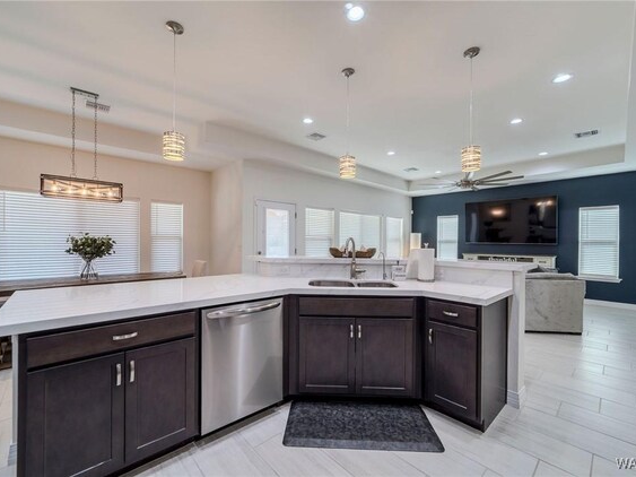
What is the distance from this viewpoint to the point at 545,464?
1775mm

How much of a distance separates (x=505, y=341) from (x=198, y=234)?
554 centimetres

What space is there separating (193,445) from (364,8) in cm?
320

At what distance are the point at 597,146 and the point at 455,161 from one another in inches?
89.7

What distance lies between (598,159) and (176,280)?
7210mm

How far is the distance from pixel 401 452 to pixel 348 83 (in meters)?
3.27

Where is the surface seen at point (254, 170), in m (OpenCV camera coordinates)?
(-1.13, -1.22, 5.36)

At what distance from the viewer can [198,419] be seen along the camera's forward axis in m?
1.92

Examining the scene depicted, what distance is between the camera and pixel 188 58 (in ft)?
9.06

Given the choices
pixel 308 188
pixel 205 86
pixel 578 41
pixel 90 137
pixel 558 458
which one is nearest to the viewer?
pixel 558 458

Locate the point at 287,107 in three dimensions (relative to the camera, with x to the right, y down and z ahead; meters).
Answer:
(-0.39, -1.67, 3.83)

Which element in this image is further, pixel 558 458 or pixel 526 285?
pixel 526 285

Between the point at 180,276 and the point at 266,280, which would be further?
the point at 180,276

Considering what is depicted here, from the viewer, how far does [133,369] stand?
166 cm

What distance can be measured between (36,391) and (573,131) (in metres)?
6.56

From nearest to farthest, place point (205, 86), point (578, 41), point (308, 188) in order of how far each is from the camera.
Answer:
point (578, 41) < point (205, 86) < point (308, 188)

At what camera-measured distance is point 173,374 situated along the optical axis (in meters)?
1.80

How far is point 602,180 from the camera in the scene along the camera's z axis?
20.1ft

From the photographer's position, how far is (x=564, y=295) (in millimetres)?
4212

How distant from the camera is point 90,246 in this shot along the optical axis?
4172 mm

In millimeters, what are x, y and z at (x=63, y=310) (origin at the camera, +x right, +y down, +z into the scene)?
(-1343, 379, 1584)

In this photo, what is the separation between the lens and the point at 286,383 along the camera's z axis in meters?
2.37

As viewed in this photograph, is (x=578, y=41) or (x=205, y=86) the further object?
(x=205, y=86)
